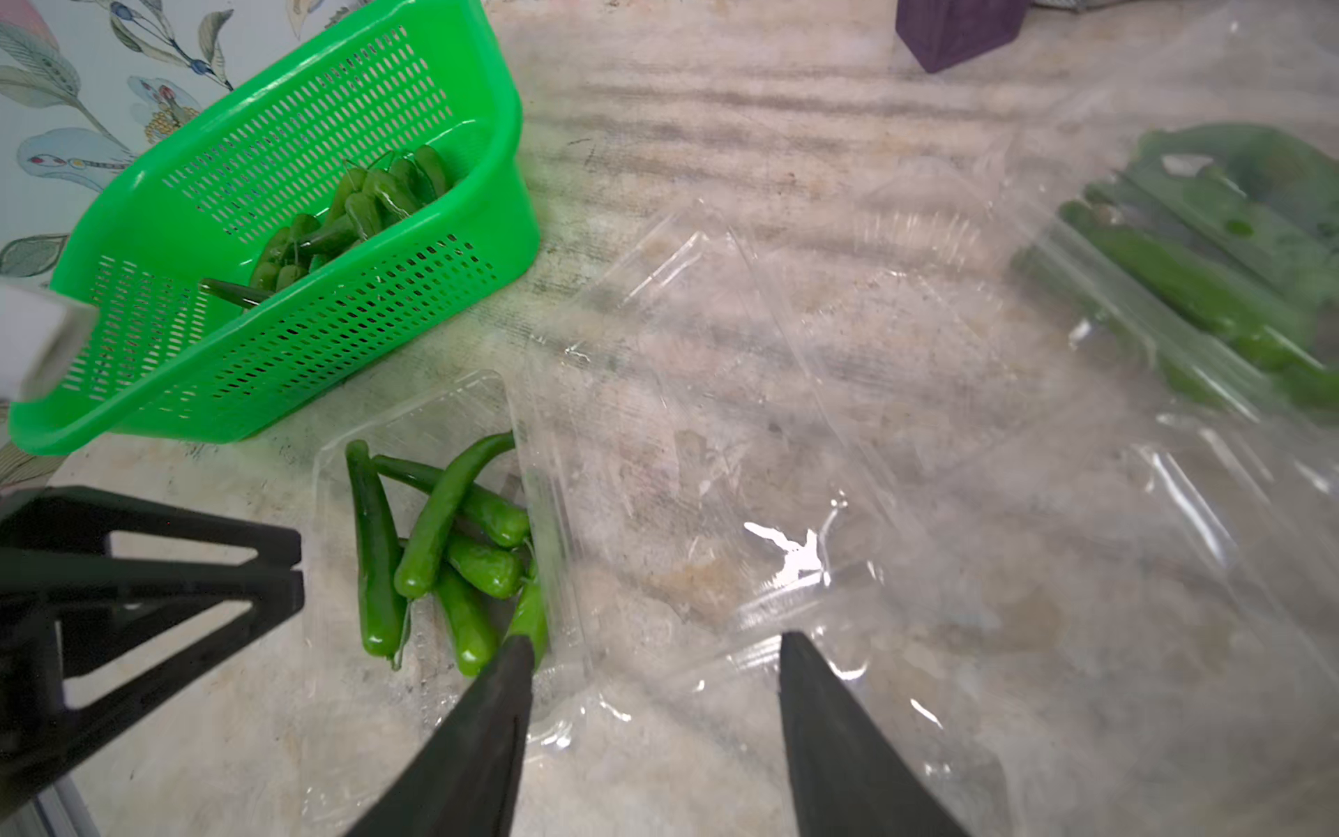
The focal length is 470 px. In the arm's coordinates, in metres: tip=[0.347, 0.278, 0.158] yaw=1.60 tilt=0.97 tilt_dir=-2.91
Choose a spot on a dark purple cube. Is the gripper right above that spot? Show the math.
Dark purple cube: pixel (950, 30)
Going straight down, the gripper lands at: (743, 665)
Gap right in the image ~ 0.164 m
Gap up in the image ~ 0.338 m
Image right, in the arm's axes = (cos(yaw), sin(yaw)) = (cos(1.60), sin(1.60)) = (-0.029, 1.000)
Image up, in the arm's axes = (-sin(yaw), cos(yaw)) = (-1.000, -0.029)
Move = gap right * image right + gap up * image up = 0.164 * (-0.029, 1.000) + 0.338 * (-1.000, -0.029) = (-0.343, 0.154) m
Goal = tip + move = (0.347, 0.278) + (-0.343, 0.154) = (0.004, 0.432) m
Distance to move = sqrt((-0.343)**2 + 0.154**2) = 0.376 m
Lined up (within 0.02 m)? 0.376 >= 0.02, so no
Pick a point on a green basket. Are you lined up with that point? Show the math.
Green basket: pixel (192, 370)
Going straight down, the gripper lands at: (743, 665)
Gap right in the image ~ -0.294 m
Gap up in the image ~ 0.138 m
Image right, in the arm's axes = (cos(yaw), sin(yaw)) = (cos(1.60), sin(1.60)) = (-0.029, 1.000)
Image up, in the arm's axes = (-sin(yaw), cos(yaw)) = (-1.000, -0.029)
Move = gap right * image right + gap up * image up = -0.294 * (-0.029, 1.000) + 0.138 * (-1.000, -0.029) = (-0.129, -0.298) m
Goal = tip + move = (0.347, 0.278) + (-0.129, -0.298) = (0.218, -0.020) m
Distance to move = sqrt((-0.129)**2 + (-0.298)**2) = 0.325 m
Lined up (within 0.02 m)? 0.325 >= 0.02, so no
